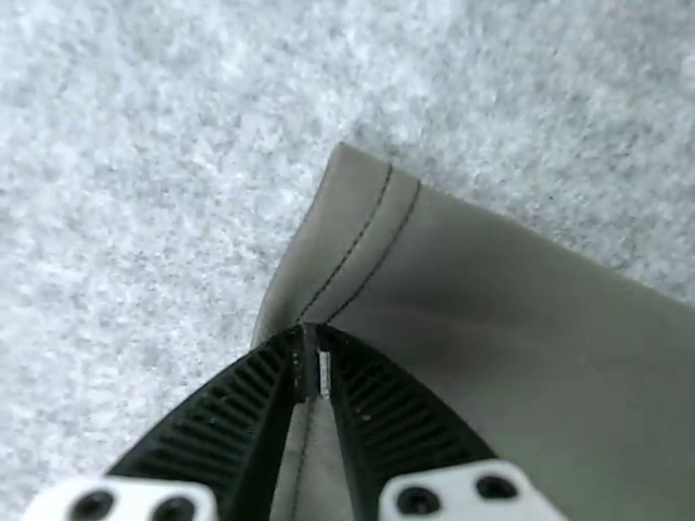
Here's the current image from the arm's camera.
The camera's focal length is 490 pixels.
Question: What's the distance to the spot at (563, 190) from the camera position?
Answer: 0.110 metres

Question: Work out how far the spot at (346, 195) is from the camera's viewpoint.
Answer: 0.112 metres

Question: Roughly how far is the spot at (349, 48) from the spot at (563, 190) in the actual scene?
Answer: 0.056 metres

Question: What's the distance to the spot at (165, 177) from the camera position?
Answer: 0.108 metres

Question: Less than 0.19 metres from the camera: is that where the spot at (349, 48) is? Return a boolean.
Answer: true

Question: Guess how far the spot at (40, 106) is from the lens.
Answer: 0.102 metres

